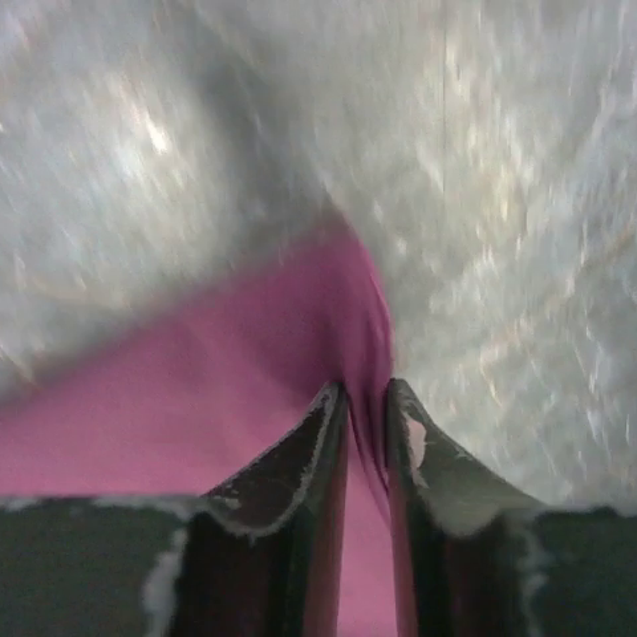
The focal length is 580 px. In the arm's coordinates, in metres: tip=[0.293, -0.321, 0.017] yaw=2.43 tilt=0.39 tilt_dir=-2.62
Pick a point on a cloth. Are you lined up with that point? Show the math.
Cloth: at (166, 414)
Where the gripper would land: (362, 380)
Error right in the image ~ -0.051 m
Error up in the image ~ -0.003 m
Image right, in the arm's axes = (cos(yaw), sin(yaw)) = (cos(2.43), sin(2.43)) = (-0.757, 0.653)
Image up, in the arm's axes = (-sin(yaw), cos(yaw)) = (-0.653, -0.757)
Move = error right * image right + error up * image up = -0.051 * (-0.757, 0.653) + (-0.003) * (-0.653, -0.757) = (0.041, -0.031) m
Target = tip + move = (0.293, -0.321) + (0.041, -0.031) = (0.334, -0.352) m
Distance to move = sqrt(0.041**2 + (-0.031)**2) = 0.051 m
Lined up (within 0.02 m)? 0.051 >= 0.02, so no
